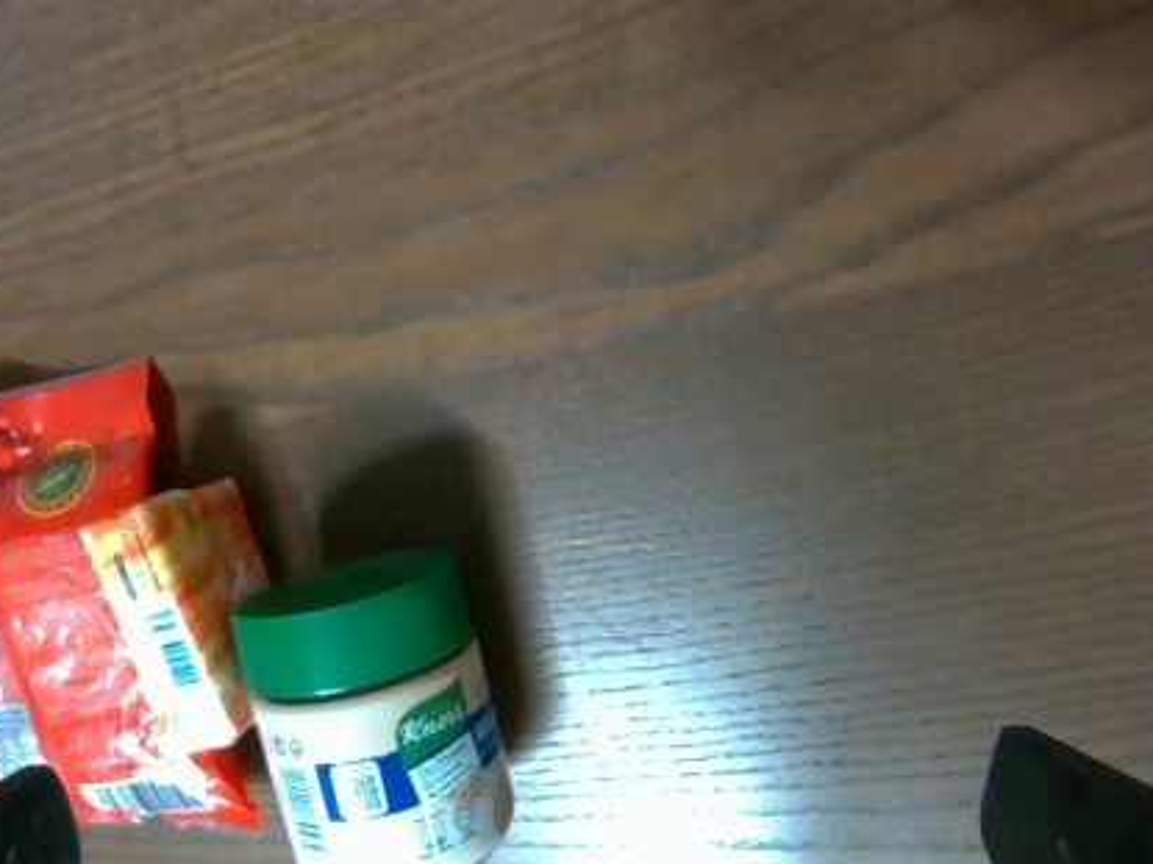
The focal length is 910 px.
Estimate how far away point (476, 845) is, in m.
0.246
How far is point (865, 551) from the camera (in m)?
0.252
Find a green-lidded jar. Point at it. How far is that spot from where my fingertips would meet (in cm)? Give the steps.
Where the fingertips would meet: at (503, 827), depth: about 9.5 cm
Green-lidded jar: at (357, 640), depth: about 23.2 cm
Forward = object depth - fingertip depth = 23.2 - 9.5 = 13.7 cm
Right of the fingertips: about -3.8 cm
Down from the fingertips: about 0.2 cm
Total distance = sqrt(forward^2 + right^2 + down^2) = sqrt(13.7^2 + (-3.8)^2 + 0.2^2) = 14.2 cm
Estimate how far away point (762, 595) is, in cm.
26.2
